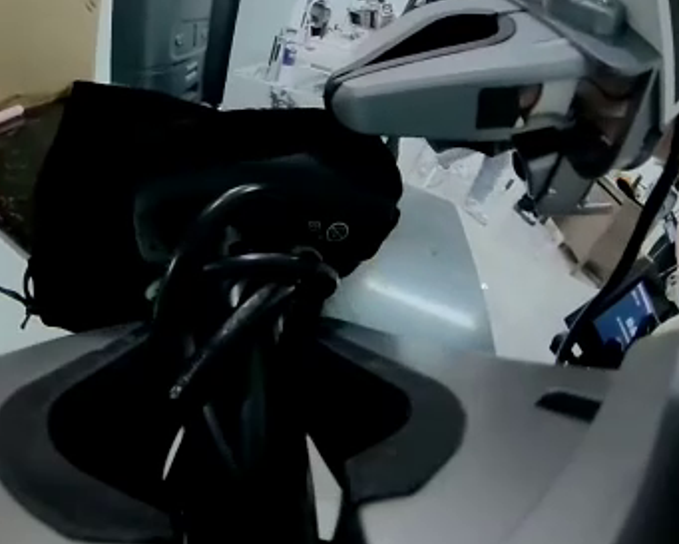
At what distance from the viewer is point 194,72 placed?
81.2 cm

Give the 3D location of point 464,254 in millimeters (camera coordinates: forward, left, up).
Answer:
(302, -119, 13)

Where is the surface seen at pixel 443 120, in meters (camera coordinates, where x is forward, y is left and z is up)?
(0.112, -0.044, 0.055)

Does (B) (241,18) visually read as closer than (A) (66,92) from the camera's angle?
No

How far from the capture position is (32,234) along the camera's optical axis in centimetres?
12.2

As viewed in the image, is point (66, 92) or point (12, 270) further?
point (66, 92)

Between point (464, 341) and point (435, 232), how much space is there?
0.121m

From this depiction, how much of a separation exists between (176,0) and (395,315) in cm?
96.3

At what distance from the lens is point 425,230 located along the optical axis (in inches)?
12.07

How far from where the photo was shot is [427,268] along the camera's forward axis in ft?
0.877

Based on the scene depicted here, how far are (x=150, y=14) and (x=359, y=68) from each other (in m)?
0.845

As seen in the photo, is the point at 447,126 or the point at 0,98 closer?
the point at 447,126

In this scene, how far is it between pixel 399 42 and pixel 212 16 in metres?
1.226

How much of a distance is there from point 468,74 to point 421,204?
0.246 m

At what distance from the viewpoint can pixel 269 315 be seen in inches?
4.09

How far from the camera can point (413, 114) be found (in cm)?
11.1

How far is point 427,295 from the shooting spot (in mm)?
245

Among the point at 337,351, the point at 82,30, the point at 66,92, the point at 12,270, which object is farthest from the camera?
the point at 66,92

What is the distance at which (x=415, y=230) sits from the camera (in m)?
0.301

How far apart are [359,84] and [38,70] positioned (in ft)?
1.134

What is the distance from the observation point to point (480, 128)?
0.376ft

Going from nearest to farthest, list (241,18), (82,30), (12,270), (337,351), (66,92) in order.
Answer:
1. (337,351)
2. (12,270)
3. (82,30)
4. (66,92)
5. (241,18)

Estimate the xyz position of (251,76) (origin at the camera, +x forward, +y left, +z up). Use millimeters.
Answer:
(650, 200, 502)
